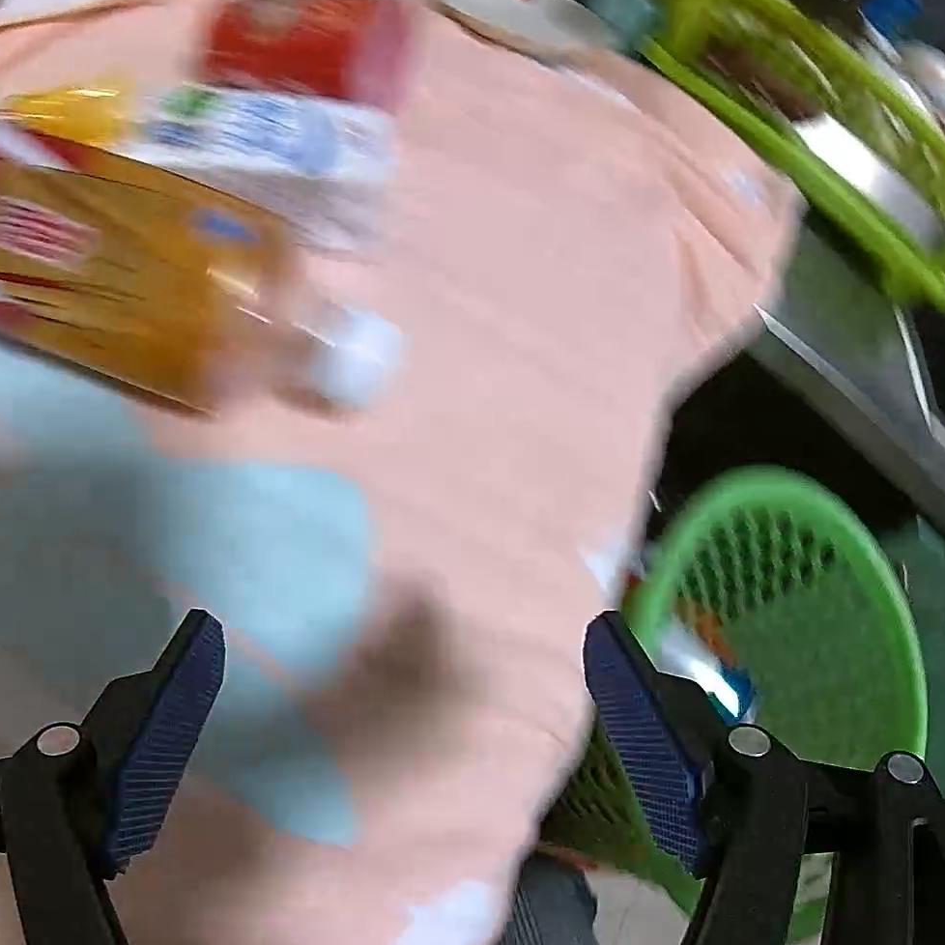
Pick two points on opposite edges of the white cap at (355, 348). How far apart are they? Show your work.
Actual span: about 2.9 cm
Edge pixels: (327, 400), (374, 313)
Apparent span = sqrt((374 - 327)^2 + (400 - 313)^2) = 99 px
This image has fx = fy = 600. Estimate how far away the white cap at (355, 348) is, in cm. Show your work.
Distance from the camera = focal length * actual span / apparent span = 600 * 2.9 / 99 = 17.6 cm
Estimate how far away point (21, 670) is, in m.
0.140
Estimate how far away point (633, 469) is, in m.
0.233
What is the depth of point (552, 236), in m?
0.286
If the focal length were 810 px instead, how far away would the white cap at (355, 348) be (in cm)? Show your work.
Distance from the camera = focal length * actual span / apparent span = 810 * 2.9 / 99 = 23.7 cm
